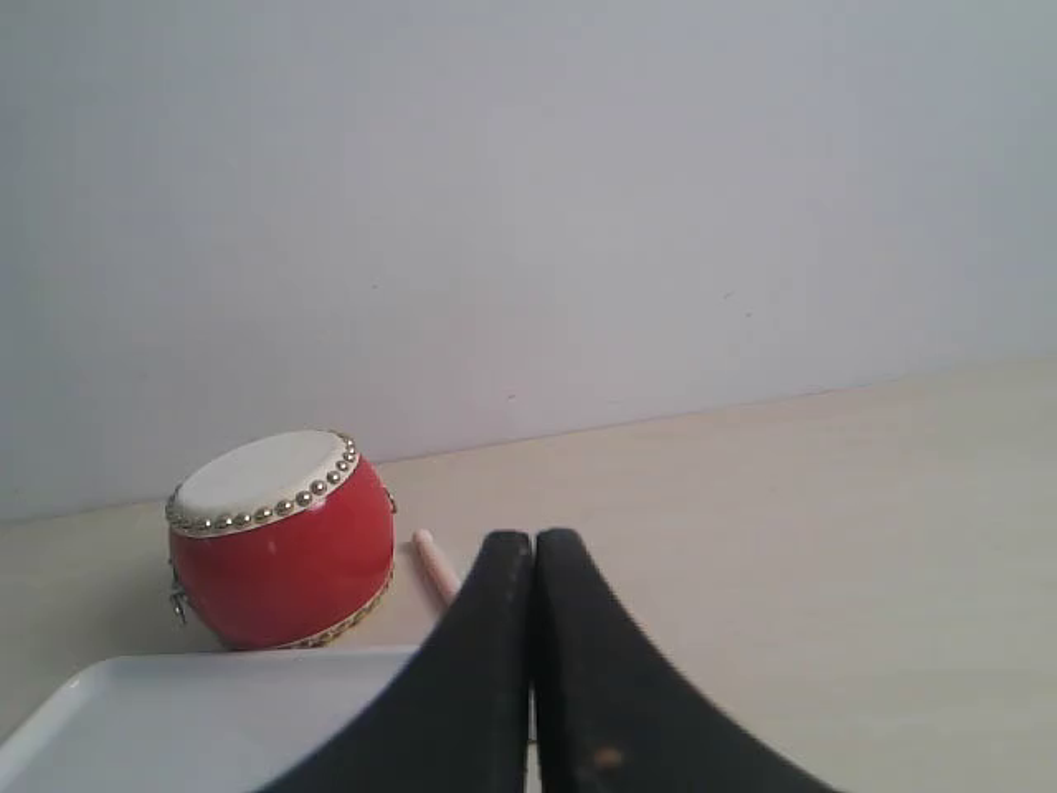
Prompt: Edge to edge, how wide is the drum, in m?
Response: 0.14 m.

Prompt: What's the z-distance of the drum from the camera, in m?
Response: 0.49 m.

